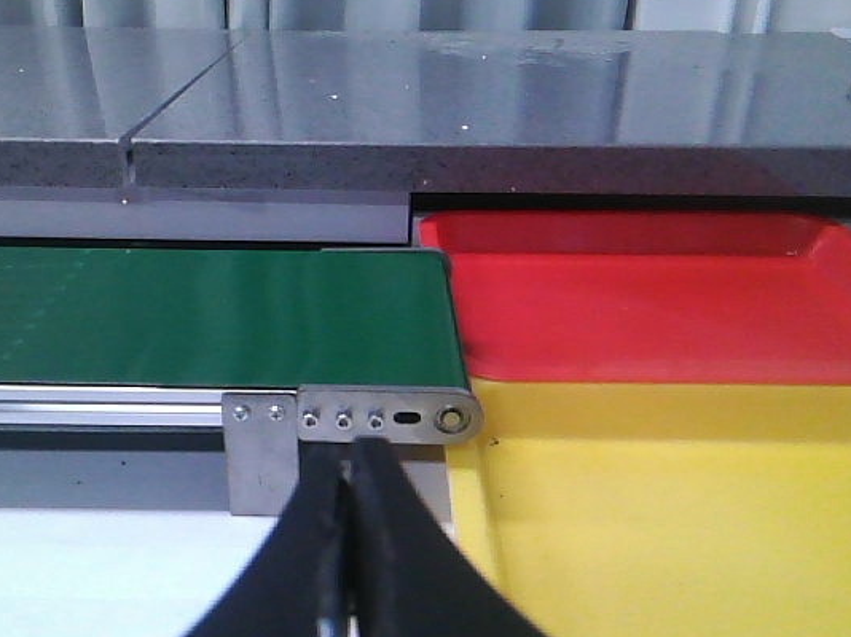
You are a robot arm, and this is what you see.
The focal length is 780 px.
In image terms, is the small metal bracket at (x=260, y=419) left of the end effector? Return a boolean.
True
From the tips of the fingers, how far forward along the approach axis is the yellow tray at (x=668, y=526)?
Roughly 20.1 centimeters.
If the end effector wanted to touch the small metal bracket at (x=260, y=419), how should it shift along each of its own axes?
Move the gripper 4.1 centimeters to the left, 10.4 centimeters down and 20.5 centimeters forward.
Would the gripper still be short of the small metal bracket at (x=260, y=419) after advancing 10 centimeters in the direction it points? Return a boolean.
True
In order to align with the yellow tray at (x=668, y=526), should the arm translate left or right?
Hmm, right.
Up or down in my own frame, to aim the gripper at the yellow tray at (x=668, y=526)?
In the gripper frame, pointing straight at the yellow tray at (x=668, y=526) requires the gripper to move down.
